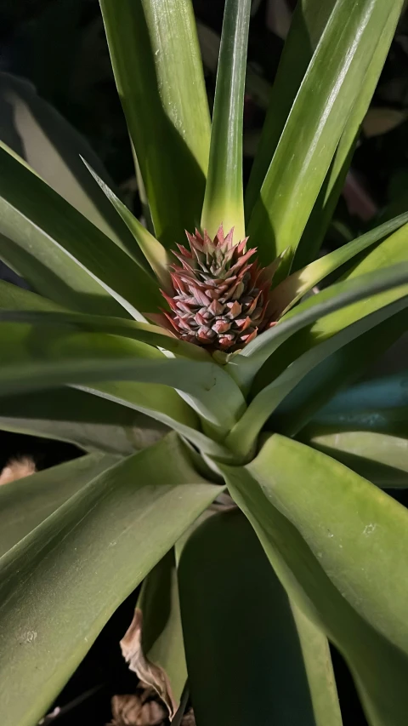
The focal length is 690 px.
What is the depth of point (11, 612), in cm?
32.3
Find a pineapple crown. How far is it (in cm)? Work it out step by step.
Location: (218, 293)
Edges: (220, 226), (225, 351)
Apparent span = √((225 − 220)² + (351 − 226)²) = 125 px
Actual span ≈ 6.8 cm
Distance from the camera = focal length × actual span / apparent span = 690 × 6.8 / 125 = 37.5 cm
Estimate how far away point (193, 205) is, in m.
0.427
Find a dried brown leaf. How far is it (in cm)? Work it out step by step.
Location: (144, 664)
Edges: (128, 627), (172, 717)
Apparent span = √((172 − 128)² + (717 − 627)²) = 100 px
Actual span ≈ 6.7 cm
Distance from the camera = focal length × actual span / apparent span = 690 × 6.7 / 100 = 46.2 cm
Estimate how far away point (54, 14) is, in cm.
56.2
